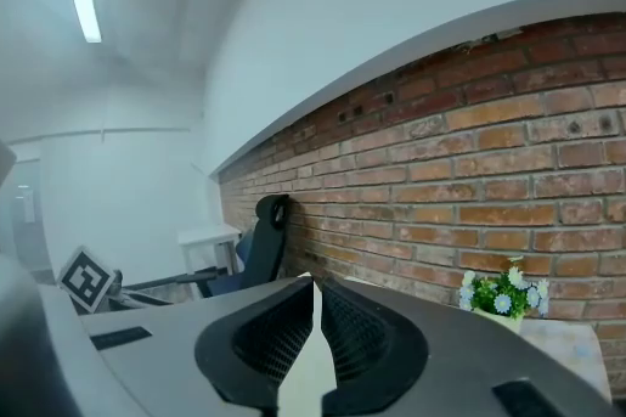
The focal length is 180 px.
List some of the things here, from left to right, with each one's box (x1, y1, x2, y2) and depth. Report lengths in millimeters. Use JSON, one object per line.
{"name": "white side table", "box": [177, 224, 241, 275], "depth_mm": 1596}
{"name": "black office chair", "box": [196, 195, 291, 298], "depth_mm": 847}

